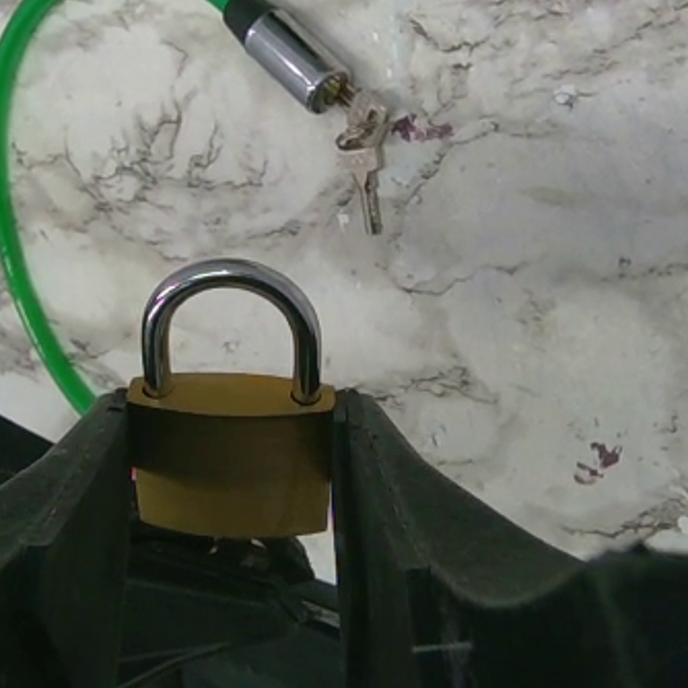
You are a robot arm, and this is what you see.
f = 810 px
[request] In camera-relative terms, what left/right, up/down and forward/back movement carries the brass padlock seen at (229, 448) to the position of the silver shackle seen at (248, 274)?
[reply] 0.1 inches to the right, then 1.1 inches up, then 0.5 inches back
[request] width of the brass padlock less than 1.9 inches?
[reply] yes
